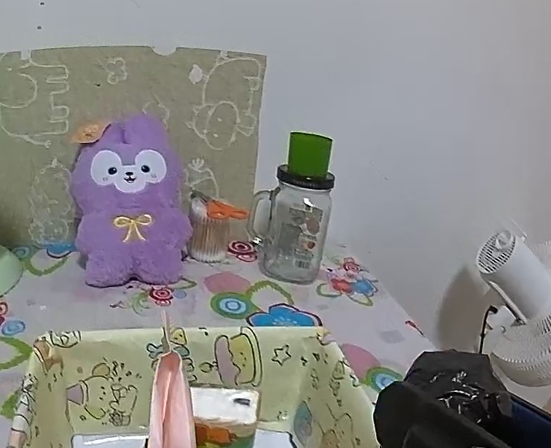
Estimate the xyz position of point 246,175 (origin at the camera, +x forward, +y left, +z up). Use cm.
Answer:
(66.0, 4.0, 7.1)

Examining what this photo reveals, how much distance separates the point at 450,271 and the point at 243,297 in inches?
20.40

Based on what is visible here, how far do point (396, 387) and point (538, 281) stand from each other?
28.20 inches

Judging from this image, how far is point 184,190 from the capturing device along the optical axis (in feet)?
2.085

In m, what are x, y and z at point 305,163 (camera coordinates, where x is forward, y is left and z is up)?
(0.537, -0.038, 0.073)

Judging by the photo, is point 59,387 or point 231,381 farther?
point 231,381

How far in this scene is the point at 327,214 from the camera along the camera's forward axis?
56.5 centimetres

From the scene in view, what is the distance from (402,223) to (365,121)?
19.6 centimetres

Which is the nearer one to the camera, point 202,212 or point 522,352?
point 202,212

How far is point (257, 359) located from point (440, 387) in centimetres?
18.9

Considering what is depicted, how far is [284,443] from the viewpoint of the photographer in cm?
30.6

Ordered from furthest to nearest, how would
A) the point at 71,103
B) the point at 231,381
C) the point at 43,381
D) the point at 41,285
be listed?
1. the point at 71,103
2. the point at 41,285
3. the point at 231,381
4. the point at 43,381

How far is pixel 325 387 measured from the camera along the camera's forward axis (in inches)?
10.95

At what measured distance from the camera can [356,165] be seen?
71.3 cm

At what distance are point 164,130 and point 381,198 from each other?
1.215ft

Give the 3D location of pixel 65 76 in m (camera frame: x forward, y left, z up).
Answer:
(0.529, 0.257, 0.211)

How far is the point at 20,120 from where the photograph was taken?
524 mm

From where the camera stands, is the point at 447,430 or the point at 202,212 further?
the point at 202,212

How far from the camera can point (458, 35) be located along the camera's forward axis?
27.15 inches

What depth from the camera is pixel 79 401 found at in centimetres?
25.8

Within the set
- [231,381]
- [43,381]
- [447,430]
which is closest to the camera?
[447,430]

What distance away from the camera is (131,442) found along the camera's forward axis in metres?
0.272

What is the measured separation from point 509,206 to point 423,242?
0.233m
